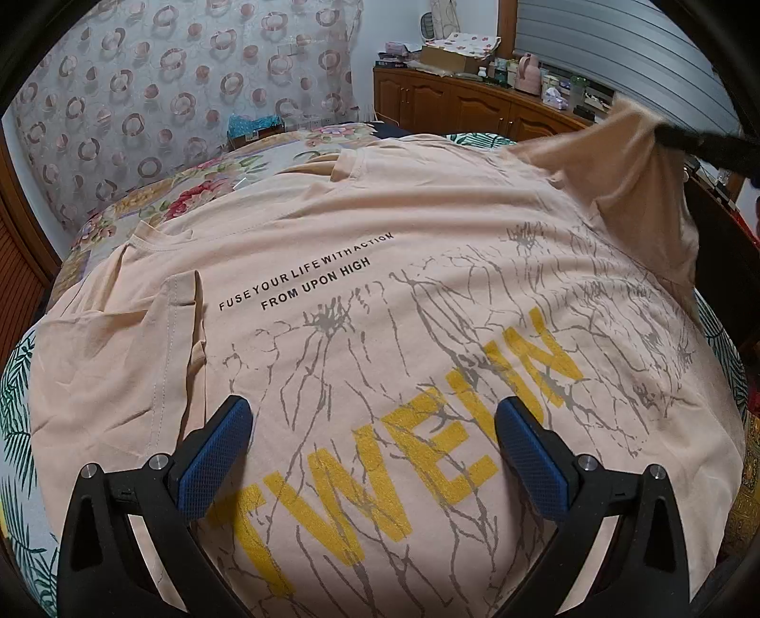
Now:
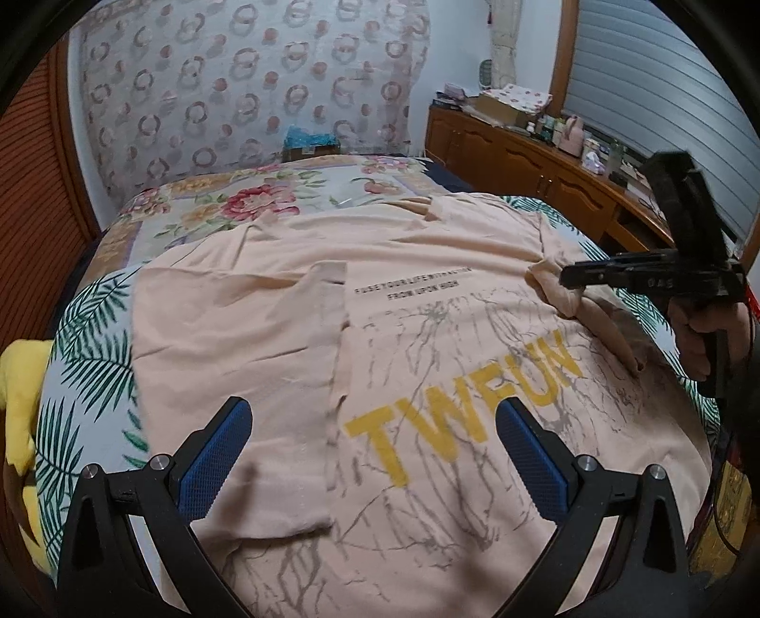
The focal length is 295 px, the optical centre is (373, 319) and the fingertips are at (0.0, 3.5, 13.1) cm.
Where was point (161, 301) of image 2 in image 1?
[48, 362]
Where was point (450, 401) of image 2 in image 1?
[347, 474]
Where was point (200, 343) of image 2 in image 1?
[72, 411]
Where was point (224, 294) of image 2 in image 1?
[90, 343]
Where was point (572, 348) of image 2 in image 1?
[562, 334]
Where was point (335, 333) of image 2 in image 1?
[181, 380]
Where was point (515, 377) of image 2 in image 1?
[467, 407]
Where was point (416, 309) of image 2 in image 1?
[301, 318]
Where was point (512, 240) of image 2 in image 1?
[457, 182]
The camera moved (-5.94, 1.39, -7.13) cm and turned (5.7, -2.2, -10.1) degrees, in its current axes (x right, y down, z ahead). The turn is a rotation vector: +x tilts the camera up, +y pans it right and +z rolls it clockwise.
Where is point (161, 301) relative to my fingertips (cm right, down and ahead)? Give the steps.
Match in image 1: (48, 362)
Lens distortion: too large to triangulate
Depth by eye ≈ 18.8 cm
Right of the camera ≈ -16.7 cm
Down from the camera ≈ -1.4 cm
From the fingertips = (right, down, depth) − fingertips = (-16.7, -1.4, 18.8) − (0.0, 3.5, 13.1) = (-16.7, -4.9, 5.7) cm
If I closed now, would that point be between the fingertips? no
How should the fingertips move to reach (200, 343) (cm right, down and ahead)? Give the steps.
Match in image 1: (72, 411)
Lens distortion: too large to triangulate
Depth by eye ≈ 16.9 cm
Right of the camera ≈ -11.3 cm
Down from the camera ≈ 1.6 cm
From the fingertips = (right, down, depth) − fingertips = (-11.3, 1.6, 16.9) − (0.0, 3.5, 13.1) = (-11.3, -1.9, 3.8) cm
If I closed now, would that point be between the fingertips? no
